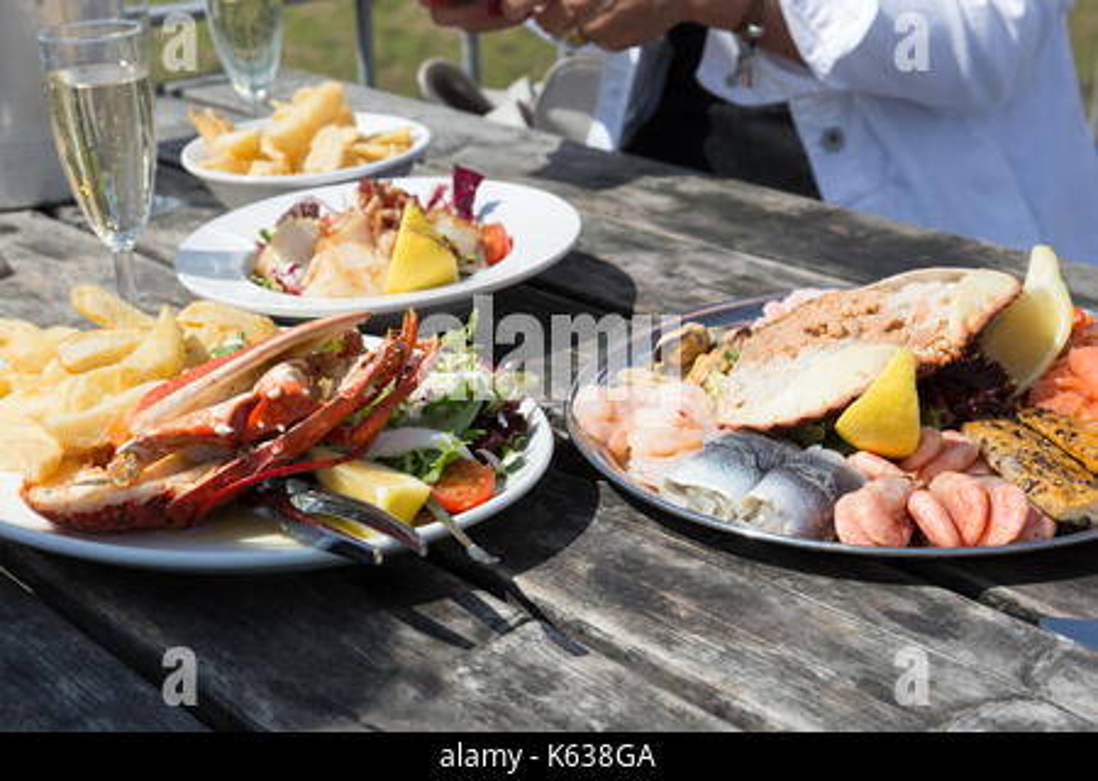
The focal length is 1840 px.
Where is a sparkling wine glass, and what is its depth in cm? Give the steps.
Pixel: (106, 130)
Edge pixels: (89, 23), (135, 303)
Size in pixels = √((135 − 89)² + (303 − 23)²) = 284 px
Actual size ≈ 17.9 cm
Distance from the camera = focal length × actual size ÷ size in pixels = 1840 × 17.9 ÷ 284 = 116.0 cm
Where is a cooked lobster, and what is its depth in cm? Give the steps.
Pixel: (242, 425)
Edge pixels: (42, 513), (433, 342)
Size in pixels = √((433 − 42)² + (513 − 342)²) = 427 px
Actual size ≈ 20.5 cm
Distance from the camera = focal length × actual size ÷ size in pixels = 1840 × 20.5 ÷ 427 = 88.3 cm
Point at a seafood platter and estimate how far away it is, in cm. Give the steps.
Pixel: (376, 245)
Edge pixels: (176, 264), (577, 225)
Size in pixels = √((577 − 176)² + (264 − 225)²) = 403 px
Actual size ≈ 27.0 cm
Distance from the camera = focal length × actual size ÷ size in pixels = 1840 × 27.0 ÷ 403 = 123.3 cm
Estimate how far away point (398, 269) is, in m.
1.172
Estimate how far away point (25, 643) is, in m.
0.879
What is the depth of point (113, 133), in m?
1.159
